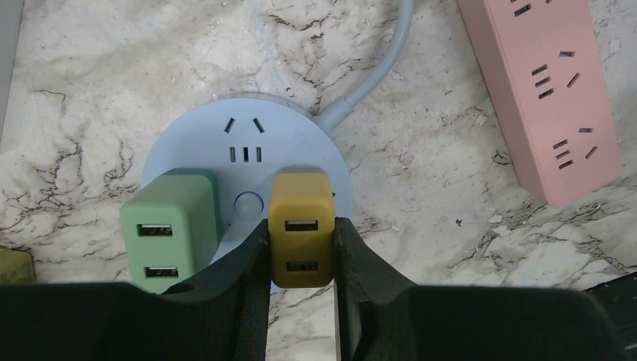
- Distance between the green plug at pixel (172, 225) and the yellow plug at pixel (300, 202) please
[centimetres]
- It's about 4.7 centimetres.
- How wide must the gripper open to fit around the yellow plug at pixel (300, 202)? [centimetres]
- Roughly 2.5 centimetres.
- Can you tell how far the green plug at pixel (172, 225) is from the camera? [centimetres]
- Estimated at 11.7 centimetres.
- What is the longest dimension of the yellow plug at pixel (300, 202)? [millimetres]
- Around 49 millimetres, longest side.
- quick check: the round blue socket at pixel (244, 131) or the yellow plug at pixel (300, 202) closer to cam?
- The yellow plug, by the look of it.
